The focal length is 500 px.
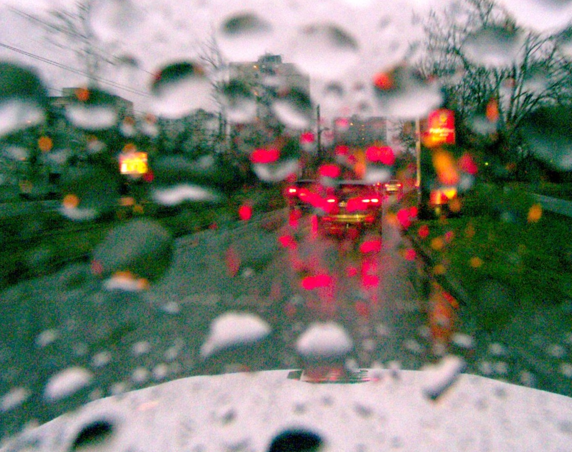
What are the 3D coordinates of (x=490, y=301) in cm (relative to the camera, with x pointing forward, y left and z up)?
(633, -266, -95)

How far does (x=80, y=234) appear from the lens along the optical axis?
14690 millimetres

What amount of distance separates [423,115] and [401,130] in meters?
0.96

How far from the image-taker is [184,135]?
43152mm

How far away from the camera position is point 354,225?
13.2 metres

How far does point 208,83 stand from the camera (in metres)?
22.3

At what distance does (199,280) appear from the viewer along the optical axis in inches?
327

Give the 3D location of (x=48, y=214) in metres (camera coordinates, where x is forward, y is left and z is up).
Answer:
(24.98, 11.39, 0.61)

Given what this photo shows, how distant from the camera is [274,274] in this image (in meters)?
8.57

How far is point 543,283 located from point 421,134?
1178 cm

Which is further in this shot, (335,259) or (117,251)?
(335,259)

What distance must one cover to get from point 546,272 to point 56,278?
26.7 ft

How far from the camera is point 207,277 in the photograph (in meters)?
8.44

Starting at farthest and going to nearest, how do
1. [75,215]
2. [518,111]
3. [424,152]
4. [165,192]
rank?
[165,192], [75,215], [518,111], [424,152]

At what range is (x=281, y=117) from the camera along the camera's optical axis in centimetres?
3224

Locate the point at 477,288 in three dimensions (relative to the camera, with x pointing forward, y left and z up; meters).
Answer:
(6.87, -2.70, -0.86)

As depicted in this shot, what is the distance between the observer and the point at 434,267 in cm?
846

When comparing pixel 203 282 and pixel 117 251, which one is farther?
pixel 117 251

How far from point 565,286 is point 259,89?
19.1m

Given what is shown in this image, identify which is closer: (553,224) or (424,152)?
(553,224)

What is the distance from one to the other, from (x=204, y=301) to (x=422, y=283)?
3.31m

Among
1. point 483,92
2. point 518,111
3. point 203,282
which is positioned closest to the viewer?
point 203,282

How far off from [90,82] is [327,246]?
7.40 meters
